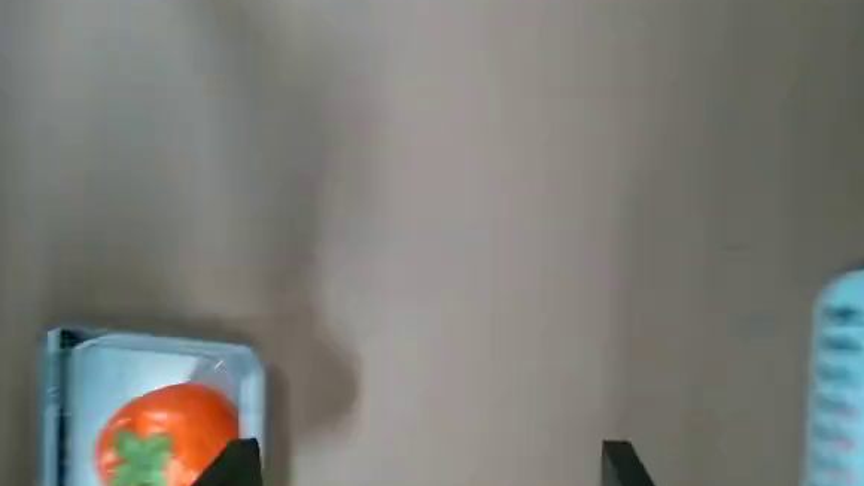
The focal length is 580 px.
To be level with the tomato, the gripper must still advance 7.0 in.
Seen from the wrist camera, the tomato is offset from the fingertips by 6.6 in left.
